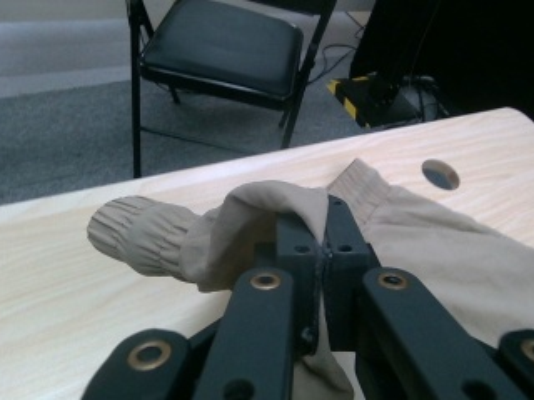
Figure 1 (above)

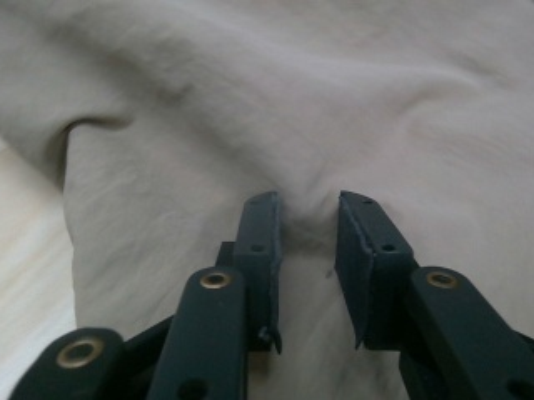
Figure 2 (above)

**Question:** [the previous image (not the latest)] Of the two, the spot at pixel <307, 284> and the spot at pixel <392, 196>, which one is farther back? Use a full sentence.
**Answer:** When the spot at pixel <307, 284> and the spot at pixel <392, 196> are compared by camera distance, the farther is the spot at pixel <392, 196>.

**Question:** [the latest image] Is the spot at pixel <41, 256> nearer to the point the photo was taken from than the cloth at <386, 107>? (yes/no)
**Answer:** yes

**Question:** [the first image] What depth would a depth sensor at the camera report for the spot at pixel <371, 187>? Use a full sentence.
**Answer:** The spot at pixel <371, 187> lies at roughly 15.0 inches from the camera.

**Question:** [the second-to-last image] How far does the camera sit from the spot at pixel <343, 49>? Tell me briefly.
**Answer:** The spot at pixel <343, 49> sits 78.6 inches from the camera.

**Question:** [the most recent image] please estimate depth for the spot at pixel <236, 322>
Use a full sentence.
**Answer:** The spot at pixel <236, 322> lies at roughly 2.4 inches from the camera.

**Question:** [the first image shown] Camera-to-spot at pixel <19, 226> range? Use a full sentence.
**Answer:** The spot at pixel <19, 226> appears at a camera distance of 11.8 inches.

